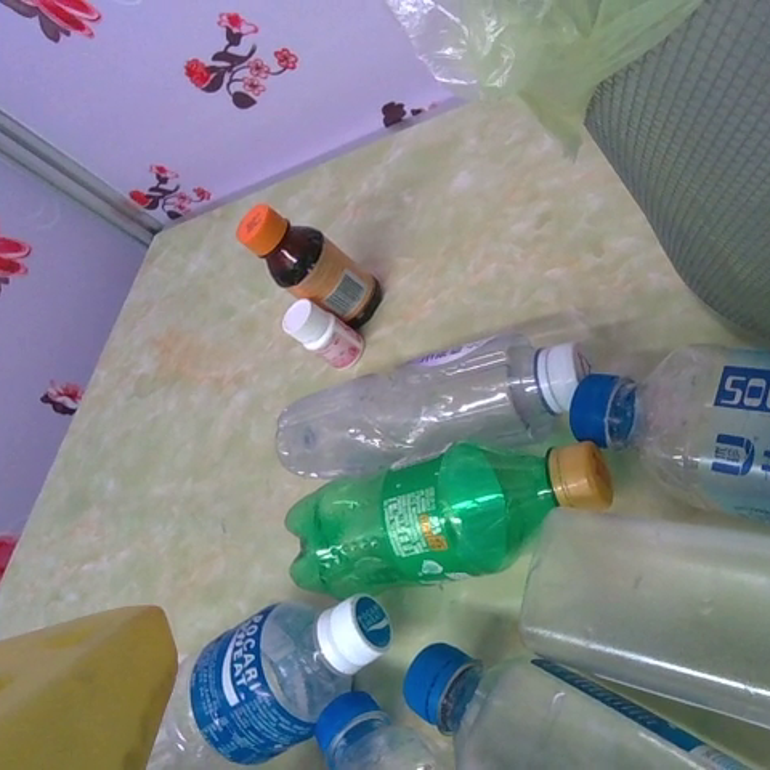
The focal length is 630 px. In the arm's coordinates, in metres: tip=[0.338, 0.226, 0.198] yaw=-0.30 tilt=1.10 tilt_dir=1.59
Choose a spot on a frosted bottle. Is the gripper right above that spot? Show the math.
Frosted bottle: at (693, 618)
Going straight down, the gripper lands at: (716, 706)
Error right in the image ≈ 0.000 m
Error up in the image ≈ 0.025 m
Image right, in the arm's axes = (cos(yaw), sin(yaw)) = (cos(-0.30), sin(-0.30)) = (0.955, -0.296)
Image up, in the arm's axes = (-sin(yaw), cos(yaw)) = (0.296, 0.955)
Move = error right × image right + error up × image up = 0.000 × (0.955, -0.296) + 0.025 × (0.296, 0.955) = (0.007, 0.024) m
Goal = tip + move = (0.338, 0.226) + (0.007, 0.024) = (0.345, 0.250) m
Length of the move = √(0.007² + 0.024²) = 0.025 m
Lined up (within 0.02 m)? 0.025 ≥ 0.02, so no
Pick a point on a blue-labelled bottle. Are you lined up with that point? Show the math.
Blue-labelled bottle: at (525, 713)
Going straight down, the gripper lands at: (716, 706)
Error right in the image ≈ -0.064 m
Error up in the image ≈ 0.002 m
Image right, in the arm's axes = (cos(yaw), sin(yaw)) = (cos(-0.30), sin(-0.30)) = (0.955, -0.296)
Image up, in the arm's axes = (-sin(yaw), cos(yaw)) = (0.296, 0.955)
Move = error right × image right + error up × image up = -0.064 × (0.955, -0.296) + 0.002 × (0.296, 0.955) = (-0.061, 0.021) m
Goal = tip + move = (0.338, 0.226) + (-0.061, 0.021) = (0.277, 0.247) m
Length of the move = √((-0.061)² + 0.021²) = 0.065 m
Lined up (within 0.02 m)? 0.065 ≥ 0.02, so no
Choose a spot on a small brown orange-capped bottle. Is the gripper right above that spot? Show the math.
Small brown orange-capped bottle: at (308, 265)
Going straight down, the gripper lands at: (716, 706)
Error right in the image ≈ -0.188 m
Error up in the image ≈ 0.260 m
Image right, in the arm's axes = (cos(yaw), sin(yaw)) = (cos(-0.30), sin(-0.30)) = (0.955, -0.296)
Image up, in the arm's axes = (-sin(yaw), cos(yaw)) = (0.296, 0.955)
Move = error right × image right + error up × image up = -0.188 × (0.955, -0.296) + 0.260 × (0.296, 0.955) = (-0.103, 0.304) m
Goal = tip + move = (0.338, 0.226) + (-0.103, 0.304) = (0.235, 0.530) m
Length of the move = √((-0.103)² + 0.304²) = 0.321 m
Lined up (within 0.02 m)? 0.321 ≥ 0.02, so no
